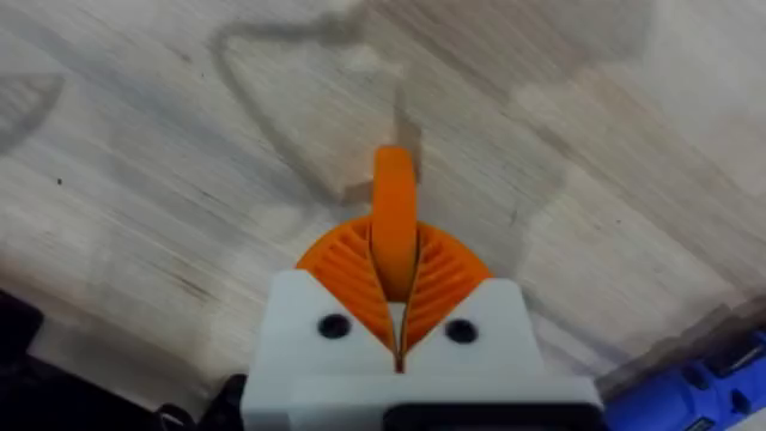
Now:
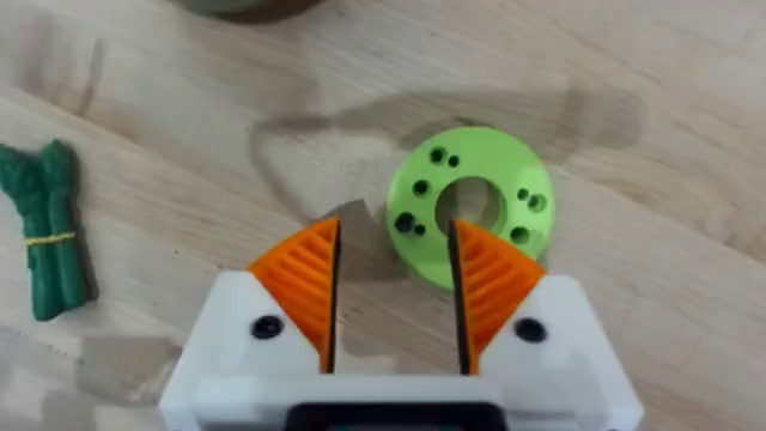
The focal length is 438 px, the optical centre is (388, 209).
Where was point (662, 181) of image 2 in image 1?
out of view
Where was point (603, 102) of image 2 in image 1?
out of view
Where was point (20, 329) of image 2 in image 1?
out of view
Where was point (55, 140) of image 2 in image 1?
out of view
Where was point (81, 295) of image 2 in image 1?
out of view
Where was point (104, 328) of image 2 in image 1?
out of view
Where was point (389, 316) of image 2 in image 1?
out of view
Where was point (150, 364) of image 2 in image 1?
out of view
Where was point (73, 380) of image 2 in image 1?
out of view
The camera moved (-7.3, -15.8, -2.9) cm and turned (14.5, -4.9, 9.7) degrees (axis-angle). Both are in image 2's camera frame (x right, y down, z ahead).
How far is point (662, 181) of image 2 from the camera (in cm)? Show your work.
Match in image 1: out of view, so can't triangulate
Estimated depth: about 24.6 cm
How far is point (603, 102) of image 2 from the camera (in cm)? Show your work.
Match in image 1: out of view, so can't triangulate
Estimated depth: about 24.1 cm
